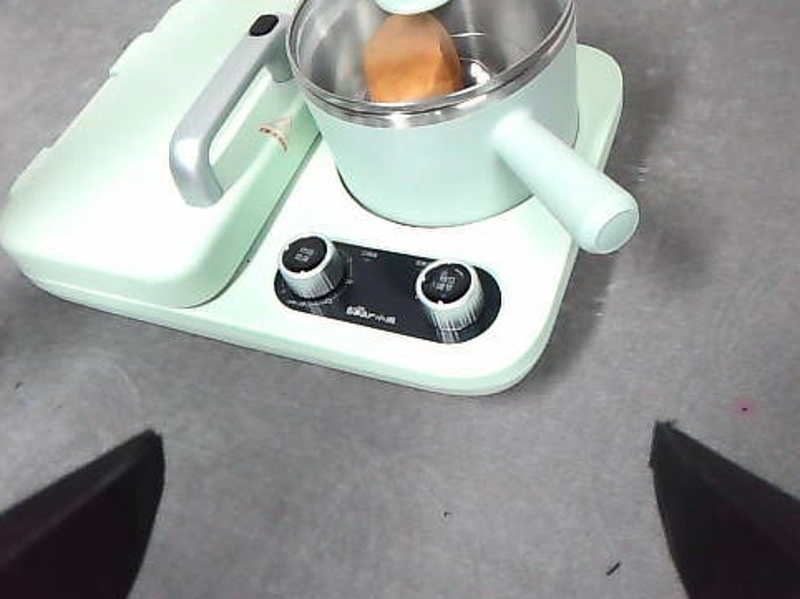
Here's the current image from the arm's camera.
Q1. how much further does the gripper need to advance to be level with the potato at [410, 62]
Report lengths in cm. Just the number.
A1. 30.8

